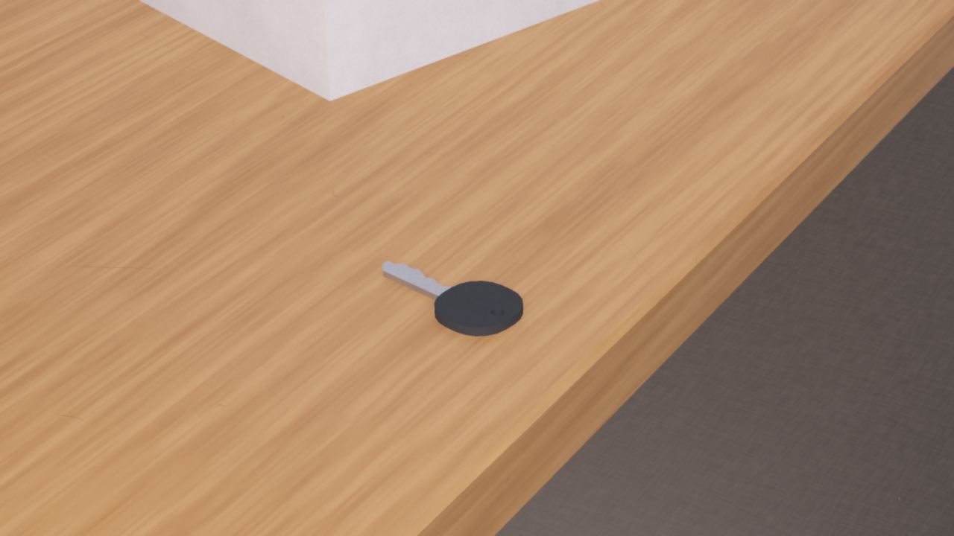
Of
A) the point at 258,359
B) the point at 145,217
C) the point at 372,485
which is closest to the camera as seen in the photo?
the point at 372,485

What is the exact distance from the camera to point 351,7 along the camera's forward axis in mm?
726

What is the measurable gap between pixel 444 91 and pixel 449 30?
3.4 centimetres

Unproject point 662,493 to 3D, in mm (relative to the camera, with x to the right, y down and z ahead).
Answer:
(161, 195, 1694)

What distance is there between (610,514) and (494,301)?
1.09 metres

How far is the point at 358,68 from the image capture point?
740 millimetres

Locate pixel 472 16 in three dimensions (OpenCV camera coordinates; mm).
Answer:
(-2, -99, 769)

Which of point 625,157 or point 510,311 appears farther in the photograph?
point 625,157

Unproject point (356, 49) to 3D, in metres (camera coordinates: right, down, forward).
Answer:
(-0.045, -0.082, 0.735)

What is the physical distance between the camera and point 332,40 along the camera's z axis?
2.381 ft

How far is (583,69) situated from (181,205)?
17.7cm

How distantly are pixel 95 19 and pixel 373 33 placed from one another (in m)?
0.14

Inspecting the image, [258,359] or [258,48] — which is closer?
[258,359]

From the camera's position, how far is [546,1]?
2.606ft

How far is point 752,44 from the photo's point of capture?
30.50 inches

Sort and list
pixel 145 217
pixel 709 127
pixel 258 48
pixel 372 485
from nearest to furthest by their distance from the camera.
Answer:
pixel 372 485
pixel 145 217
pixel 709 127
pixel 258 48

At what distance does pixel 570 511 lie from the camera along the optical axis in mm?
1674

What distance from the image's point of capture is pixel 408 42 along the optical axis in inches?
29.59

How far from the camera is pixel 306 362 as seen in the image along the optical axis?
0.58 metres

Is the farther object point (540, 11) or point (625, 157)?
point (540, 11)

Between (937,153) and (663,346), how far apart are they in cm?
167.7

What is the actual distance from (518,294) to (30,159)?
200mm

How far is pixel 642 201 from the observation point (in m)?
0.67
